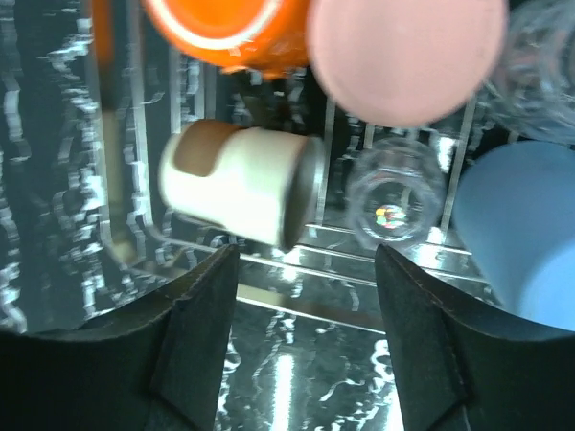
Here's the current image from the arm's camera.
1. If the image were flipped only top to bottom, which side of the orange mug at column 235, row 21 would the light blue cup at column 533, row 210 be on, right or left?
right
2. Turning the photo 90 degrees so its left edge becomes the bottom, would the light blue cup at column 533, row 210 be above or below the gripper?
above
3. If the image were displayed upside down on a monitor, which of the beige cup at column 250, row 181 or the orange mug would a viewer see further up the screen?
the beige cup
